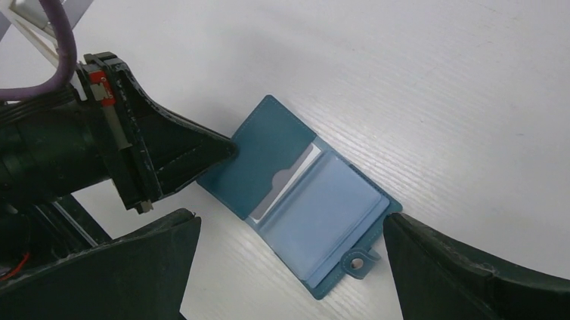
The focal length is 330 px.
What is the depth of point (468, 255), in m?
0.092
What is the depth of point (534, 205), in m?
0.239
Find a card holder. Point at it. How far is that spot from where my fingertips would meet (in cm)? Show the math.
Where the fingertips would meet: pixel (289, 219), depth: about 14.9 cm
Card holder: pixel (289, 185), depth: about 29.9 cm
Ahead = object depth - fingertip depth = 29.9 - 14.9 = 15.0 cm
Right of the fingertips: about -0.2 cm
Down from the fingertips: about -1.3 cm
Straight-line distance = sqrt(ahead^2 + right^2 + down^2) = sqrt(15.0^2 + (-0.2)^2 + (-1.3)^2) = 15.1 cm
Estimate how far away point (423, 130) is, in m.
0.270
